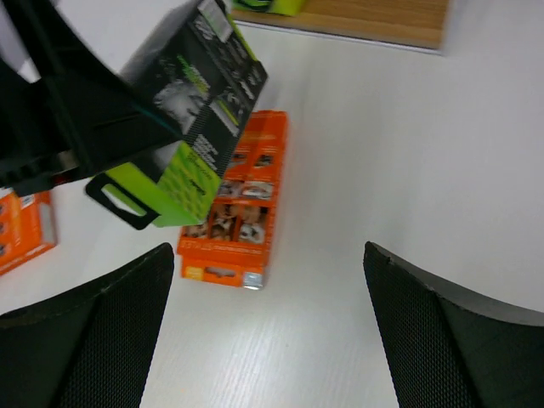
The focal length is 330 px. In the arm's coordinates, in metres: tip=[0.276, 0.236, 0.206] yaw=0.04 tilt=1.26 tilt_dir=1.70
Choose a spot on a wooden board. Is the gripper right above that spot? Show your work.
Wooden board: pixel (401, 21)
Going straight down, the gripper lands at: (326, 296)
Error right in the picture: about 0.113 m
Error up in the picture: about 0.301 m
Picture right, in the arm's axes = (cos(yaw), sin(yaw)) = (cos(0.04), sin(0.04)) = (0.999, 0.040)
Picture up, in the arm's axes = (-sin(yaw), cos(yaw)) = (-0.040, 0.999)
Move = error right * picture right + error up * picture up = 0.113 * (0.999, 0.040) + 0.301 * (-0.040, 0.999) = (0.101, 0.305) m
Goal = tip + move = (0.276, 0.236) + (0.101, 0.305) = (0.377, 0.541) m
Distance to move = sqrt(0.101^2 + 0.305^2) = 0.321 m
Lined up (within 0.02 m)? 0.321 >= 0.02, so no
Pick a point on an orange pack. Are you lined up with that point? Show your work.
Orange pack: pixel (225, 251)
Going straight down, the gripper lands at: (326, 296)
Error right in the picture: about -0.095 m
Error up in the picture: about 0.047 m
Picture right, in the arm's axes = (cos(yaw), sin(yaw)) = (cos(0.04), sin(0.04)) = (0.999, 0.040)
Picture up, in the arm's axes = (-sin(yaw), cos(yaw)) = (-0.040, 0.999)
Move = error right * picture right + error up * picture up = -0.095 * (0.999, 0.040) + 0.047 * (-0.040, 0.999) = (-0.097, 0.043) m
Goal = tip + move = (0.276, 0.236) + (-0.097, 0.043) = (0.179, 0.279) m
Distance to move = sqrt((-0.097)^2 + 0.043^2) = 0.106 m
Lined up (within 0.02 m)? 0.106 >= 0.02, so no
